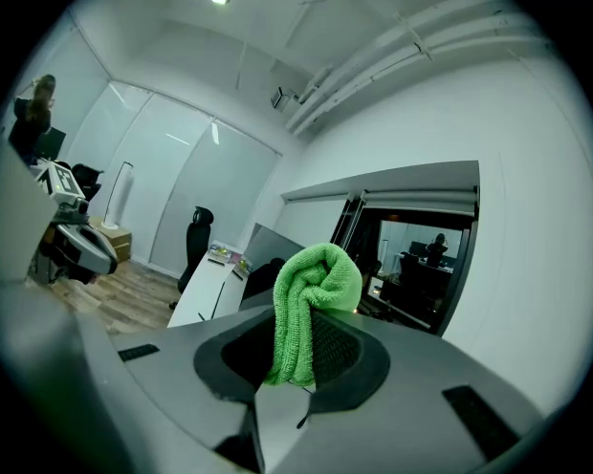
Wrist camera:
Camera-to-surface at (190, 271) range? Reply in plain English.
Roughly 44.2 inches.
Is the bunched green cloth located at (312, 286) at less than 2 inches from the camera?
no
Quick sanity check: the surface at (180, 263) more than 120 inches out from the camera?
no
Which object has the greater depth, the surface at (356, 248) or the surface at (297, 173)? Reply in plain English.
The surface at (297, 173) sits farther back.
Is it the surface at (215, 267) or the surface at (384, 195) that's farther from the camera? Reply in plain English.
The surface at (215, 267) sits farther back.
